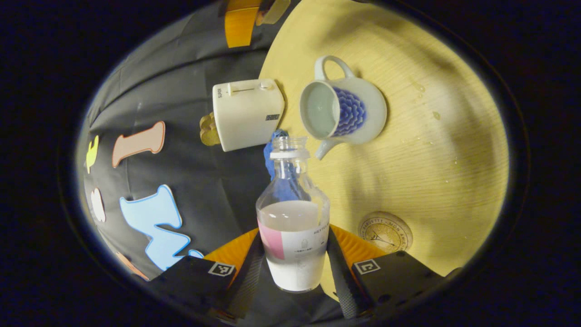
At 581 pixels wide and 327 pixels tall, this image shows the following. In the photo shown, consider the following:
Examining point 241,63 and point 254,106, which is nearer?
point 254,106

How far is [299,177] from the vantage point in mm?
107

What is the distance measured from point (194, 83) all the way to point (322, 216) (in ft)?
1.808

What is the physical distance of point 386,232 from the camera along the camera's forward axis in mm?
157

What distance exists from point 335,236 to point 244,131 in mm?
316

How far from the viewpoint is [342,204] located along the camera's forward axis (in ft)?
0.786

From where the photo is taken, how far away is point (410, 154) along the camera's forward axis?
0.118 meters

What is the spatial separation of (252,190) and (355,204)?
0.314 m

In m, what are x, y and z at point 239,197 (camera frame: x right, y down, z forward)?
(-0.154, 0.106, 0.413)

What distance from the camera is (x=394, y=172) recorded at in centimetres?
14.2

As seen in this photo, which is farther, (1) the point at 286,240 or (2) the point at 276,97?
(2) the point at 276,97

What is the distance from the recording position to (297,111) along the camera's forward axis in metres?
0.282

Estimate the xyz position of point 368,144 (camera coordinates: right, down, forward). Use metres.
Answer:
(0.101, -0.033, 0.167)

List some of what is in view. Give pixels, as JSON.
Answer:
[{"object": "water bottle", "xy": [292, 227]}, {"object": "blue towel", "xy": [268, 159]}]

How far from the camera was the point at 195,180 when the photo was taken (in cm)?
37.3

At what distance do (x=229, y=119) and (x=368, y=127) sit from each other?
0.257 m

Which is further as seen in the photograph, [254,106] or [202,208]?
[202,208]

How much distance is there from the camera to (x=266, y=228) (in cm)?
9.9
